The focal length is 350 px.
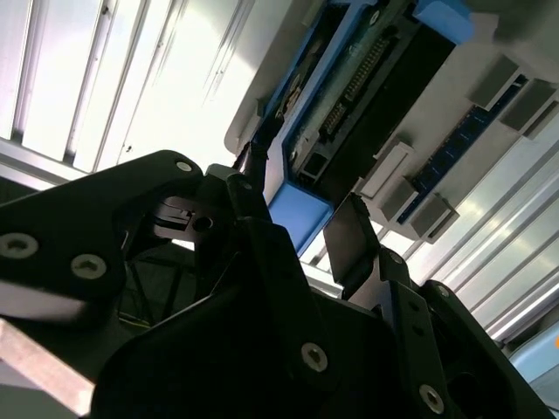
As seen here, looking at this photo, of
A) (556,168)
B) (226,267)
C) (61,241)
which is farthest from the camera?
(556,168)

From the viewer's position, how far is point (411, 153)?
0.268m

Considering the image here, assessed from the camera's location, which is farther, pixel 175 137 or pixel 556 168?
pixel 556 168

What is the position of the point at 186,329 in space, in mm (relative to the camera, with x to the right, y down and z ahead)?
(-18, 23, 66)

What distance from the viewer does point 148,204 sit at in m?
0.087

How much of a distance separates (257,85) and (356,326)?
0.207 meters

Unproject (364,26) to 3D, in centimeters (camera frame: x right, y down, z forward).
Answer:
(3.0, -6.3, 12.0)

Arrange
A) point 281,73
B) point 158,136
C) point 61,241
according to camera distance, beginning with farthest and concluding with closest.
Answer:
1. point 158,136
2. point 281,73
3. point 61,241

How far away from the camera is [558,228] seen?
0.334 m

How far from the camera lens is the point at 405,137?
271 millimetres

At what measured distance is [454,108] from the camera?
261 mm

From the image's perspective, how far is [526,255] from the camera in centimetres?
35.0

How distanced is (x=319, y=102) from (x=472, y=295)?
34.3cm

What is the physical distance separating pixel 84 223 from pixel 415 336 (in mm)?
78

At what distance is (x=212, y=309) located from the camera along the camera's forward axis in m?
0.073

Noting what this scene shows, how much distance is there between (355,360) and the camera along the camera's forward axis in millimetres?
76

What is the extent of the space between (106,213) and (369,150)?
0.085m

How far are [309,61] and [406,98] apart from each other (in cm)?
9.1

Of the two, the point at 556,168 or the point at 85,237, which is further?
the point at 556,168

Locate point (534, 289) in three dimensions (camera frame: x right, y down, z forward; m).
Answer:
(0.281, 0.090, 0.376)

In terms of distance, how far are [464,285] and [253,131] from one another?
287 millimetres

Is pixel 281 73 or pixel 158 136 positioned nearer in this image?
pixel 281 73

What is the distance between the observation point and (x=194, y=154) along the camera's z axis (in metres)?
0.283
